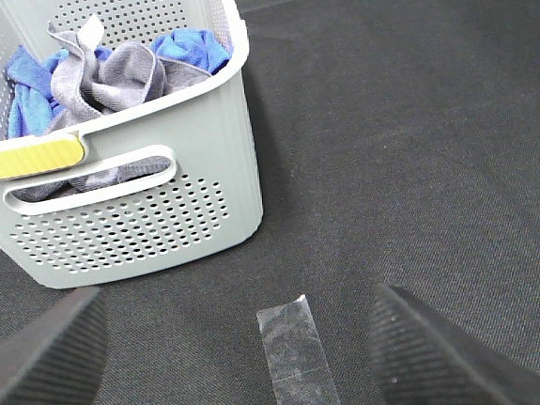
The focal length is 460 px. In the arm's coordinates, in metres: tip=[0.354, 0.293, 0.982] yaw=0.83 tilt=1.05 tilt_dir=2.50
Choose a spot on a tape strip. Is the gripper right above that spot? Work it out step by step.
Tape strip: pixel (301, 367)
Going straight down, the gripper lands: below the image
Offset right in the image ≈ 0.013 m
Offset up in the image ≈ 0.072 m
Image right, in the arm's axes = (cos(yaw), sin(yaw)) = (cos(0.83), sin(0.83)) = (0.675, 0.738)
Image up, in the arm's axes = (-sin(yaw), cos(yaw)) = (-0.738, 0.675)
Move = offset right · image right + offset up · image up = 0.013 · (0.675, 0.738) + 0.072 · (-0.738, 0.675) = (-0.044, 0.058) m
Target = tip + move = (0.354, 0.293) + (-0.044, 0.058) = (0.310, 0.351) m
Distance to move = √((-0.044)² + 0.058²) = 0.073 m
Lined up (within 0.02 m)? 0.073 ≥ 0.02, so no
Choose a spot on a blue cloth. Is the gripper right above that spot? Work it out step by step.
Blue cloth: pixel (188, 48)
Going straight down, the gripper lands: below the image
Offset right in the image ≈ -0.078 m
Offset up in the image ≈ 0.398 m
Image right, in the arm's axes = (cos(yaw), sin(yaw)) = (cos(0.83), sin(0.83)) = (0.675, 0.738)
Image up, in the arm's axes = (-sin(yaw), cos(yaw)) = (-0.738, 0.675)
Move = offset right · image right + offset up · image up = -0.078 · (0.675, 0.738) + 0.398 · (-0.738, 0.675) = (-0.346, 0.211) m
Target = tip + move = (0.354, 0.293) + (-0.346, 0.211) = (0.008, 0.504) m
Distance to move = √((-0.346)² + 0.211²) = 0.405 m
Lined up (within 0.02 m)? 0.405 ≥ 0.02, so no
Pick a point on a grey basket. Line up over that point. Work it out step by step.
Grey basket: pixel (136, 219)
Going straight down, the gripper lands: below the image
Offset right in the image ≈ -0.104 m
Offset up in the image ≈ 0.165 m
Image right, in the arm's axes = (cos(yaw), sin(yaw)) = (cos(0.83), sin(0.83)) = (0.675, 0.738)
Image up, in the arm's axes = (-sin(yaw), cos(yaw)) = (-0.738, 0.675)
Move = offset right · image right + offset up · image up = -0.104 · (0.675, 0.738) + 0.165 · (-0.738, 0.675) = (-0.192, 0.035) m
Target = tip + move = (0.354, 0.293) + (-0.192, 0.035) = (0.162, 0.328) m
Distance to move = √((-0.192)² + 0.035²) = 0.195 m
Lined up before the move (within 0.02 m)? 0.195 ≥ 0.02, so no
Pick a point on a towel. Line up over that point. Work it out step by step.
Towel: pixel (116, 77)
Going straight down, the gripper lands: below the image
Offset right in the image ≈ -0.151 m
Offset up in the image ≈ 0.353 m
Image right, in the arm's axes = (cos(yaw), sin(yaw)) = (cos(0.83), sin(0.83)) = (0.675, 0.738)
Image up, in the arm's axes = (-sin(yaw), cos(yaw)) = (-0.738, 0.675)
Move = offset right · image right + offset up · image up = -0.151 · (0.675, 0.738) + 0.353 · (-0.738, 0.675) = (-0.362, 0.127) m
Target = tip + move = (0.354, 0.293) + (-0.362, 0.127) = (-0.008, 0.420) m
Distance to move = √((-0.362)² + 0.127²) = 0.384 m
Lined up before the move (within 0.02 m)? 0.384 ≥ 0.02, so no
